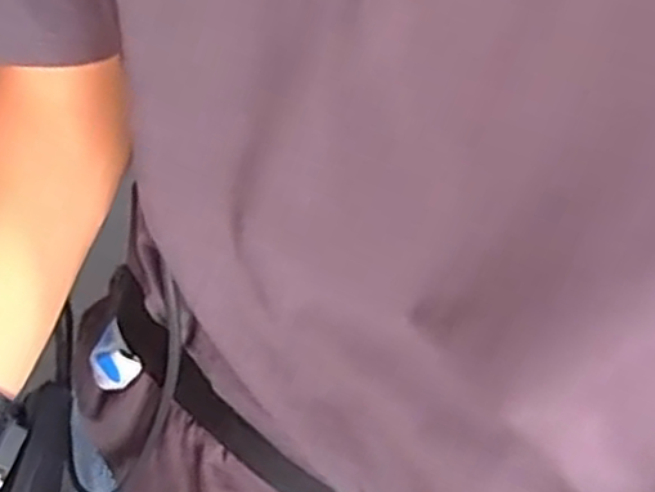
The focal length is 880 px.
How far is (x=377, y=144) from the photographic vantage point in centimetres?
25.7

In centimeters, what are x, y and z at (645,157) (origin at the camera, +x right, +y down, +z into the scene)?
(7.1, -1.9, 22.8)

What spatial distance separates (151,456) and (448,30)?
0.28 metres

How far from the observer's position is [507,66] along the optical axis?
0.741 ft

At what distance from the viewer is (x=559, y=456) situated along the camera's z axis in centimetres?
30.6

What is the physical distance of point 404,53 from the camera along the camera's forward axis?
0.23 m

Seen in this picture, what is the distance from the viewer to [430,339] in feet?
0.99

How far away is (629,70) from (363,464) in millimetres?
173

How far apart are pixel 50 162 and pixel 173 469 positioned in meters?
0.15

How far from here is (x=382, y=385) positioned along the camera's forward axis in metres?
0.32

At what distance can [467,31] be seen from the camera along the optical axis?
0.22 meters

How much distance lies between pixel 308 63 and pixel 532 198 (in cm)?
6.9

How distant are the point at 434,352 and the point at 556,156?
0.09 metres

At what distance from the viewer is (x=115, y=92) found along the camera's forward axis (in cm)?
39.5

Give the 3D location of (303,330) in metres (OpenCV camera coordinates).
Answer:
(-0.009, 0.030, 0.318)

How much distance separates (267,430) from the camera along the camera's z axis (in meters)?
0.36

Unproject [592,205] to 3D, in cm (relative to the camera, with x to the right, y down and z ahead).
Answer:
(6.4, -0.9, 24.5)

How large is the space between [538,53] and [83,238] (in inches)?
9.49
